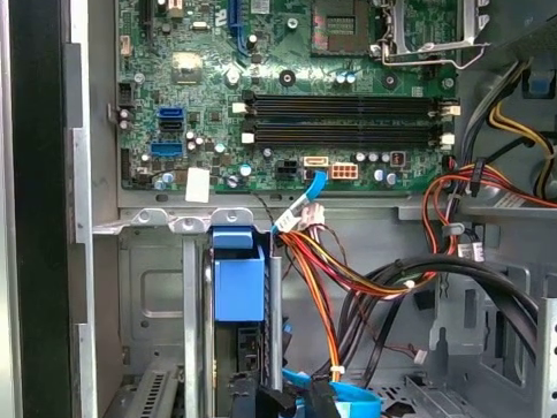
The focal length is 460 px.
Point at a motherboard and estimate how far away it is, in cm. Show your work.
Position in the image: (262, 78)
Opposite edges: (117, 71), (456, 71)
Apparent span = 456 - 117 = 339 px
True span ≈ 24.6 cm
Depth = focal length × true span / apparent span = 460 × 24.6 / 339 = 33.4 cm
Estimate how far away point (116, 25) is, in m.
0.320
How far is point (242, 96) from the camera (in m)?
0.322
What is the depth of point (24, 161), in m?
0.168
